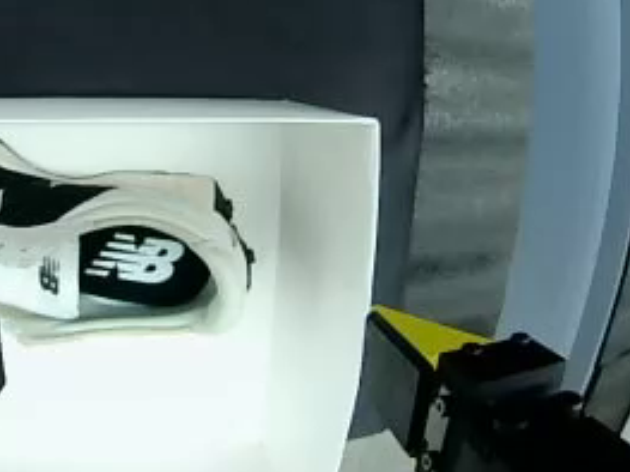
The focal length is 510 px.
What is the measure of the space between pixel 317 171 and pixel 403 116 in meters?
0.122

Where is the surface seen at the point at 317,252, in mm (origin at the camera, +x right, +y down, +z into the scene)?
(2, 10, 309)

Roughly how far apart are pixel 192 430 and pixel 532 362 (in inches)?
15.04

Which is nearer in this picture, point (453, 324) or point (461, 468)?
point (461, 468)

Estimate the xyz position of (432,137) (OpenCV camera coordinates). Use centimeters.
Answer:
(9.8, -7.6, 40.5)

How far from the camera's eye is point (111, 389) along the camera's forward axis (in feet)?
1.219

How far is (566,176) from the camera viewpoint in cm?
54.9

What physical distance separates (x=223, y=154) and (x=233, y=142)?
0.035ft

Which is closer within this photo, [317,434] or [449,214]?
[317,434]

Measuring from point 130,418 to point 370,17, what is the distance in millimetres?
370

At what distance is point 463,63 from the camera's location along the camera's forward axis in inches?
15.63

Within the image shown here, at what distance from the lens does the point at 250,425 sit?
42.7cm

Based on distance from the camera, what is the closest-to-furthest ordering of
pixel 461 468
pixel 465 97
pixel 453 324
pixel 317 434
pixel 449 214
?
pixel 461 468
pixel 317 434
pixel 465 97
pixel 449 214
pixel 453 324

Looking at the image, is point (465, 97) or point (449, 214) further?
point (449, 214)

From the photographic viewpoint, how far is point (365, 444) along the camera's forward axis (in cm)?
46.5

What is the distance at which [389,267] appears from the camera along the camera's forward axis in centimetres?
42.6

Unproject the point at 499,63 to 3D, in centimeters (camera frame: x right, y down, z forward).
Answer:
(17.0, -14.0, 41.2)

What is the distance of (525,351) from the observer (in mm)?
88

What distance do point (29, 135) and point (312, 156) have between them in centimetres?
18.9

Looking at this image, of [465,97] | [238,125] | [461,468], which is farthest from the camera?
[465,97]

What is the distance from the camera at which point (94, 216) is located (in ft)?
0.825

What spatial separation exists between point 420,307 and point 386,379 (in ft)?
1.177

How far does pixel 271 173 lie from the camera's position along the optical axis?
0.364 m
